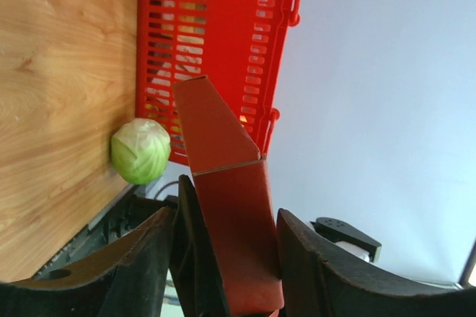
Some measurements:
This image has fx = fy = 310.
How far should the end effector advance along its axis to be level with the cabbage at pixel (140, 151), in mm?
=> Around 225 mm forward.
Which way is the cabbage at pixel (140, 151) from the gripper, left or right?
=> My answer: left.
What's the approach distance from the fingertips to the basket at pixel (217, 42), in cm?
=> Still 38.4 cm.
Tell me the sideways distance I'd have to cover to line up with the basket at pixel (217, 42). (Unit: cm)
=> It's 1.4 cm left.
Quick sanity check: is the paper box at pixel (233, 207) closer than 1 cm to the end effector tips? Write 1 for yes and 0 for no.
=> 0
